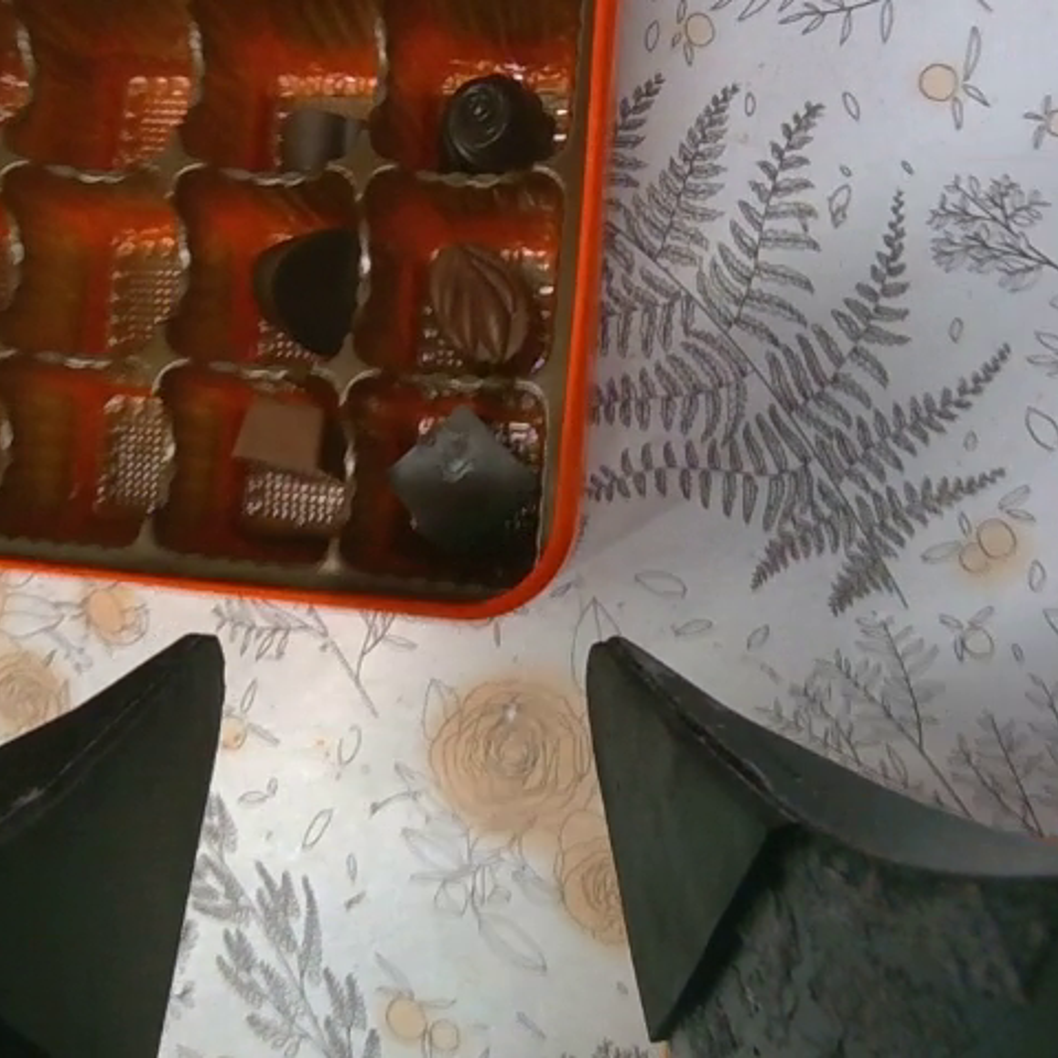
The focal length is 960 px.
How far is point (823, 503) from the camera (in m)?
0.228
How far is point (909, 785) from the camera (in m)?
0.226
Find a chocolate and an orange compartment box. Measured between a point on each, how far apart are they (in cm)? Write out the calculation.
Chocolate: pixel (472, 281), depth ~ 22.6 cm
Orange compartment box: pixel (195, 247), depth ~ 21.7 cm
Difference in the image plane ~ 6.4 cm
Depth difference = 22.6 - 21.7 = 0.9 cm
Straight-line distance = sqrt(difference in the image plane**2 + depth difference**2) = sqrt(6.4**2 + 0.9**2) = 6.5 cm
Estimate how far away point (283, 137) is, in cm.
22.8
